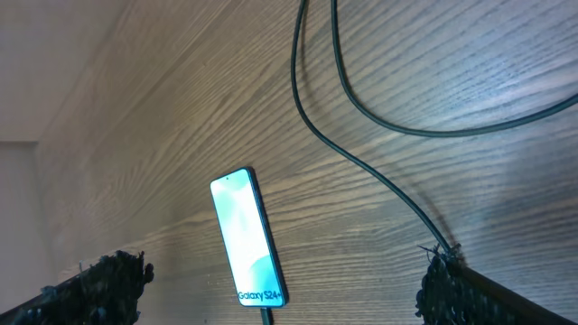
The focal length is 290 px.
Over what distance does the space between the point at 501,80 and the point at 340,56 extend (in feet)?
0.410

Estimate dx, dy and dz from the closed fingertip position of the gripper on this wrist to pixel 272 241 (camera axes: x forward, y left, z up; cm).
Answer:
(23.1, 1.6, -5.5)

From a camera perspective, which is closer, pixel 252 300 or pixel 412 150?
pixel 412 150

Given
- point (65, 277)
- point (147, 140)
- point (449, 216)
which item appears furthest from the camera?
point (65, 277)

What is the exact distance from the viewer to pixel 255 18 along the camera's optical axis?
1.057 ft

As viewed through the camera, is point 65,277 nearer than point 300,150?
No

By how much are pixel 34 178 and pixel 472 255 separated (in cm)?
110.9

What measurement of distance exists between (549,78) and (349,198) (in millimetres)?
162

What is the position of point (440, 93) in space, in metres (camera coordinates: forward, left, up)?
(0.218, -0.115, 0.050)

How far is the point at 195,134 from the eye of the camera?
39.8 centimetres

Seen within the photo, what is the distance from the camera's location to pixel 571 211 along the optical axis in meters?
0.179

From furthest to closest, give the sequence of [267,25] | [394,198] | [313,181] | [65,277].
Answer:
1. [65,277]
2. [267,25]
3. [313,181]
4. [394,198]

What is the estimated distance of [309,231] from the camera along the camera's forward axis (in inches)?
11.70

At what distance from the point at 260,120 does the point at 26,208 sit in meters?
0.905

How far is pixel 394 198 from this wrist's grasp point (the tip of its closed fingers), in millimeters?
174

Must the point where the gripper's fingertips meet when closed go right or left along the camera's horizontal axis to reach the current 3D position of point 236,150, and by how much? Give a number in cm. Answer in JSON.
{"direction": "left", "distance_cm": 6.0}

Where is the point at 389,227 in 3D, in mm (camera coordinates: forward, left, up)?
(248, -87, -57)

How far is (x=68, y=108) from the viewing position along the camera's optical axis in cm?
69.1

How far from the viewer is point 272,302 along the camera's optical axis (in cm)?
32.2

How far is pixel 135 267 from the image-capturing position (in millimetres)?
90

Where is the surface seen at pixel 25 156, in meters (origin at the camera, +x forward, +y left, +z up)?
(0.870, 0.782, 0.013)

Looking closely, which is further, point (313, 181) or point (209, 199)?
point (209, 199)

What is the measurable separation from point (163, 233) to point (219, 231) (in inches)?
5.37

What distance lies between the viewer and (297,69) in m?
0.293

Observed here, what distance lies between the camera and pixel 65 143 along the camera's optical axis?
2.347 ft

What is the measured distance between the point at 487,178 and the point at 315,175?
0.461ft

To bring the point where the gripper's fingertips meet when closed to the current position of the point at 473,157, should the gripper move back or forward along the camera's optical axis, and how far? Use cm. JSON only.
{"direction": "forward", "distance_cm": 11.3}
